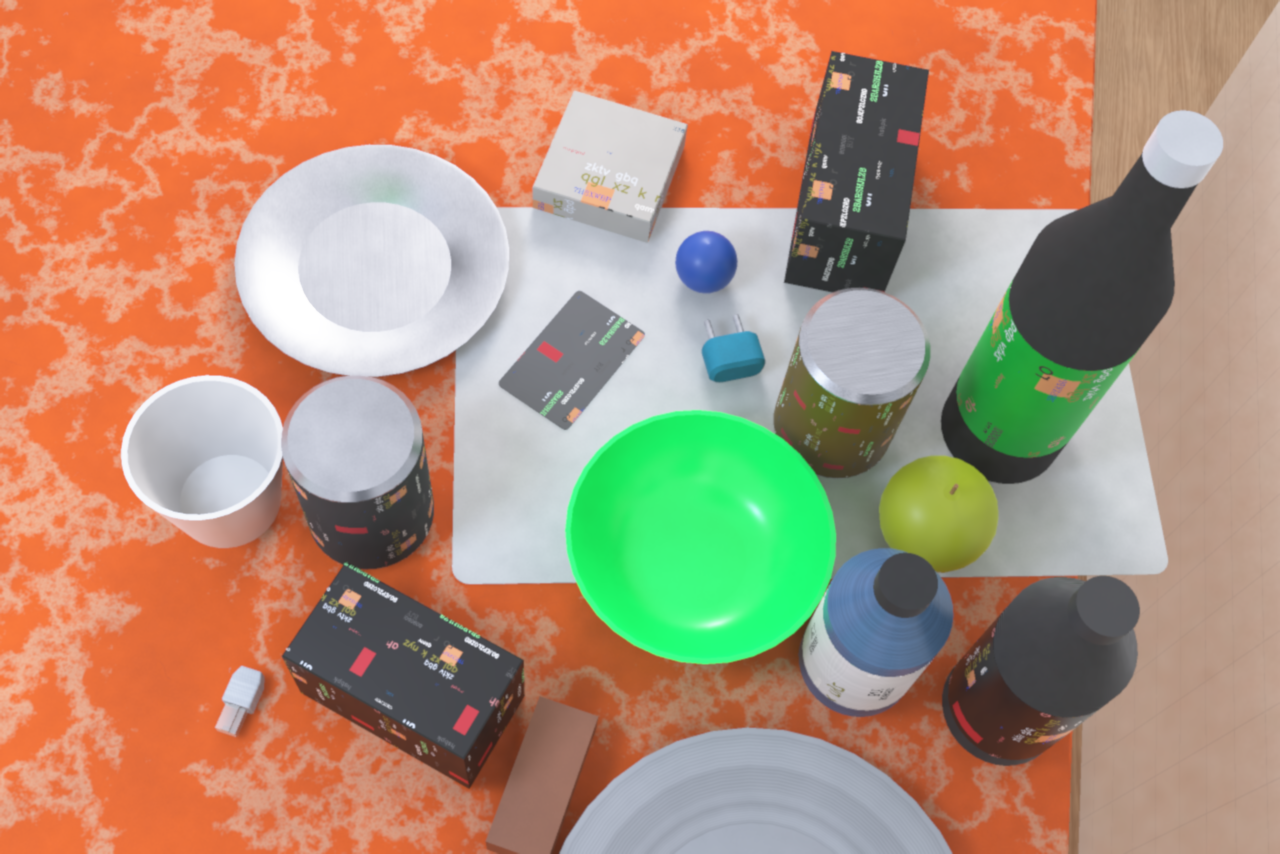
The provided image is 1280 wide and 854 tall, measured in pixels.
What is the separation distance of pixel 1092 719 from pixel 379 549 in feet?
3.430

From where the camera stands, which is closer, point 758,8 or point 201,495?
point 201,495

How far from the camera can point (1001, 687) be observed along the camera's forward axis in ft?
2.491

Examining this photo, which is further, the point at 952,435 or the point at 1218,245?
the point at 1218,245

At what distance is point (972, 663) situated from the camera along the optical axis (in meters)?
0.798

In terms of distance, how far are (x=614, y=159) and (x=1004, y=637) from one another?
41.3 cm

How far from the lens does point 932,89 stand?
104.8 centimetres

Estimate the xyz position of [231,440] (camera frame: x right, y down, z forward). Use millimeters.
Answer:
(-241, 8, 879)

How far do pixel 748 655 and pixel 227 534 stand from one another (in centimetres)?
29.9

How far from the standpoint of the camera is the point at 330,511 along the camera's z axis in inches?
31.07

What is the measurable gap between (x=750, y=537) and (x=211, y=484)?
0.321 meters

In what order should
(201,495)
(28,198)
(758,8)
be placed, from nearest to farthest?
(201,495) → (28,198) → (758,8)

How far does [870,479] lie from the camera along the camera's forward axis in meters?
0.915

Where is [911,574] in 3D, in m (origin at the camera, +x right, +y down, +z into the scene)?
(0.135, 0.073, 0.743)

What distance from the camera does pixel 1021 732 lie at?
2.566 ft

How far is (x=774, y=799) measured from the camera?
819 millimetres

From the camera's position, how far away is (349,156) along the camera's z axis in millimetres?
975
